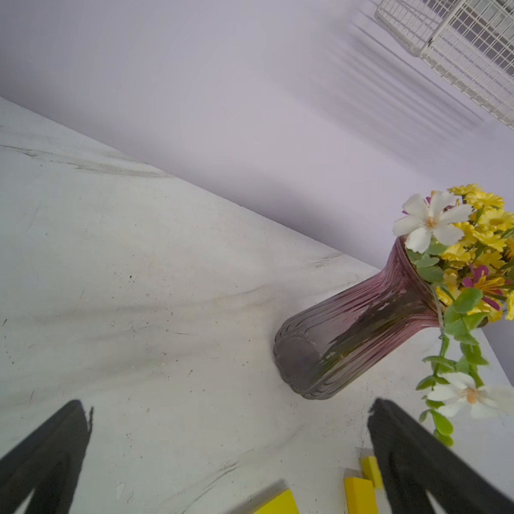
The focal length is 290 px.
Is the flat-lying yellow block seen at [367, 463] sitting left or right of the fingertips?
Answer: right
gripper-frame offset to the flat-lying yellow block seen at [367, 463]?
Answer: 16.7 cm to the right, 29.4 cm down, 14.9 cm forward
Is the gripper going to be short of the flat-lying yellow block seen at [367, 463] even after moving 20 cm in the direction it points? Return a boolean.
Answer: false
